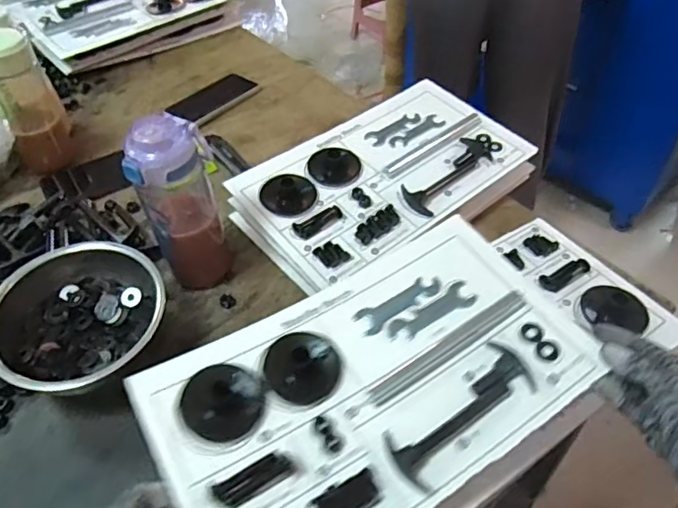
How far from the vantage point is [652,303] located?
2.010 ft

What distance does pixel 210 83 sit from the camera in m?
1.031

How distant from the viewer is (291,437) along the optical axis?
1.561 ft

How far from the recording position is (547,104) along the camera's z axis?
1255 mm

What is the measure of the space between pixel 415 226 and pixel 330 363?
23.7 centimetres

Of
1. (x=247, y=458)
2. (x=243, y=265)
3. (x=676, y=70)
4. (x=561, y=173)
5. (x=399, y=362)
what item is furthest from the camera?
(x=561, y=173)

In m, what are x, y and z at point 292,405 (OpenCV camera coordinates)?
(-0.040, 0.133, 0.493)

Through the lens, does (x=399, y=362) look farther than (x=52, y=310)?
No

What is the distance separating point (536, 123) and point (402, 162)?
0.671 meters

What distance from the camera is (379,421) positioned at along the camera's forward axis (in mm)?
483

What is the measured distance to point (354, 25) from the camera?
2.635m

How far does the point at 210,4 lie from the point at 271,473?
993mm

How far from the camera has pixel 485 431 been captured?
46.8cm

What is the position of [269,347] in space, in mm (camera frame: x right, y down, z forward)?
(-64, 87, 523)

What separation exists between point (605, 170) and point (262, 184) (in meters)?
1.341

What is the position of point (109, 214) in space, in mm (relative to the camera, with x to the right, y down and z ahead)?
(-315, -55, 783)

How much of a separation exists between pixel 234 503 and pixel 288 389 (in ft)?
0.342

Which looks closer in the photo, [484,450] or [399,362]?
[484,450]

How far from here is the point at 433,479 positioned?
44.8cm

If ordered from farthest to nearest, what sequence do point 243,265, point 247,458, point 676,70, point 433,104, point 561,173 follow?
point 561,173 → point 676,70 → point 433,104 → point 243,265 → point 247,458

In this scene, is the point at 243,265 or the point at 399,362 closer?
the point at 399,362

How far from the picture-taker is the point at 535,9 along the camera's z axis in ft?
3.464

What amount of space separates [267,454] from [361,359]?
11.8 centimetres
